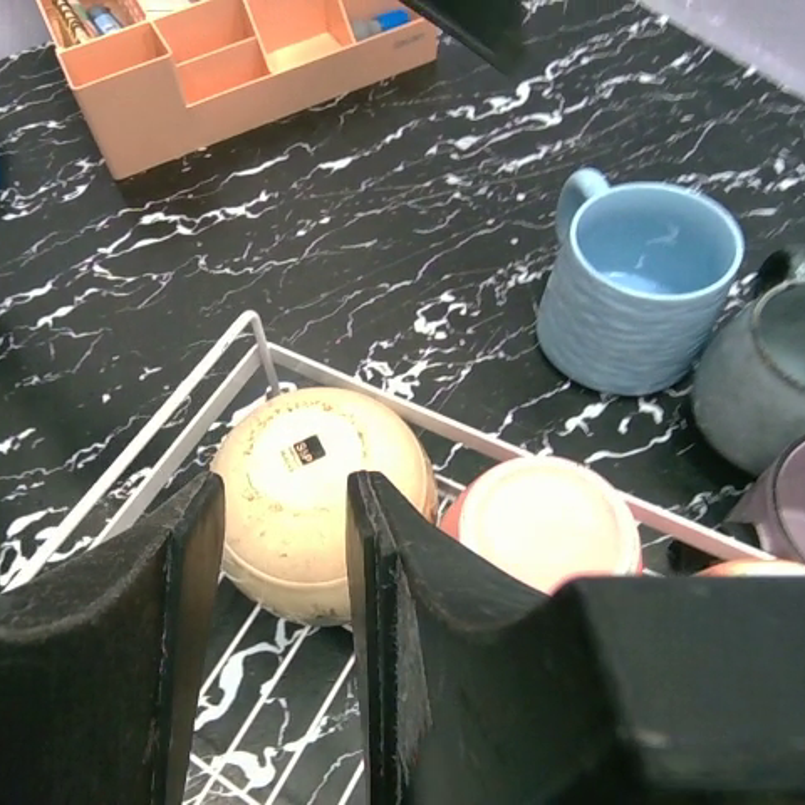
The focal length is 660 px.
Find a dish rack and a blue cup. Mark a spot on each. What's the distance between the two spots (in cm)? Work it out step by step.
Dish rack: at (265, 356), depth ≈ 32.7 cm
Blue cup: at (649, 250), depth ≈ 40.4 cm
Difference in the image plane ≈ 24.1 cm
Depth difference = 40.4 − 32.7 = 7.7 cm
Total distance = √(difference in the image plane² + depth difference²) = √(24.1² + 7.7²) = 25.3 cm
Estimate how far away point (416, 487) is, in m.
0.263
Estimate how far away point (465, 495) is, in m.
0.227
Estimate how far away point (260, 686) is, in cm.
34.3
